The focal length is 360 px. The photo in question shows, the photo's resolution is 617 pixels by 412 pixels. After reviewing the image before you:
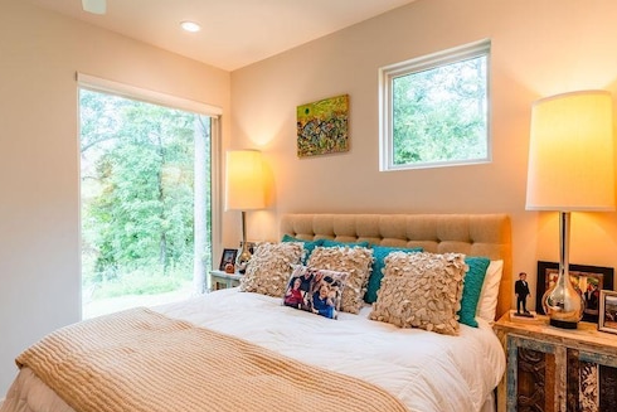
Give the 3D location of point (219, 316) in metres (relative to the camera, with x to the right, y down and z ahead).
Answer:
(-0.48, 0.61, 1.95)

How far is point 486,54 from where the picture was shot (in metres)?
2.26

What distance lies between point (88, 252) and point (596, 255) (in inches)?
135

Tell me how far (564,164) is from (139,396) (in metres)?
1.92

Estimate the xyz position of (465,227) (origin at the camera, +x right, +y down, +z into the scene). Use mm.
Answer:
(954, 131, 2146)

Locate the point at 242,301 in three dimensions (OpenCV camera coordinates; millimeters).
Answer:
(-415, 602, 2236)

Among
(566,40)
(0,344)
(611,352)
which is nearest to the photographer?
(611,352)

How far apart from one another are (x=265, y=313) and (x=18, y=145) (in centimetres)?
208

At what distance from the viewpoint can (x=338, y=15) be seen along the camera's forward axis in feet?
8.80

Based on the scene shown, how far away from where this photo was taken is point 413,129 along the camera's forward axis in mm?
2606

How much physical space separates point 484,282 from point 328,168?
152cm

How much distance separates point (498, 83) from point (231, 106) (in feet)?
8.53

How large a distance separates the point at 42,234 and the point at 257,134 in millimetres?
1955

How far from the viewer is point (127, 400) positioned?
1.08 metres

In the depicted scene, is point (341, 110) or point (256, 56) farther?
point (256, 56)

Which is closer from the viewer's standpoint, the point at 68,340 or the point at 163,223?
the point at 68,340

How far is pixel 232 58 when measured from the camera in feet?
11.4

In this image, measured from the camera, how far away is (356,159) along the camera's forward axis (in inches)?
111

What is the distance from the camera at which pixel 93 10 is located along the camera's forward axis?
5.36ft

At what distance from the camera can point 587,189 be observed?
5.07 ft

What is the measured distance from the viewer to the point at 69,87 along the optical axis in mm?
2707

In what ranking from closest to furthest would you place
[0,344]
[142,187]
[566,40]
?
[566,40] → [0,344] → [142,187]

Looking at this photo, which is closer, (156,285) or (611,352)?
(611,352)
